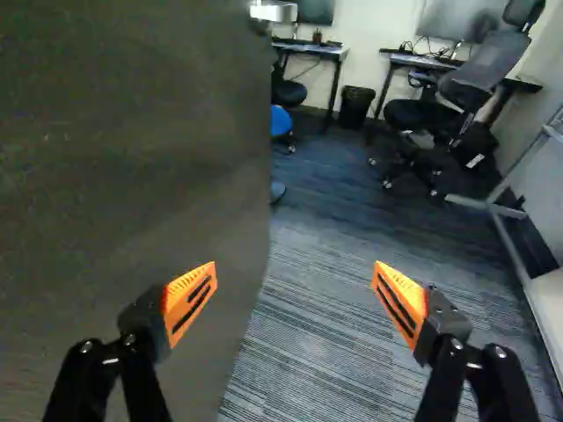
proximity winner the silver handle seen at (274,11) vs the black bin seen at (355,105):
the silver handle
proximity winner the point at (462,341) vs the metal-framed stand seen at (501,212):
the point at (462,341)
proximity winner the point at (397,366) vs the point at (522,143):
the point at (397,366)
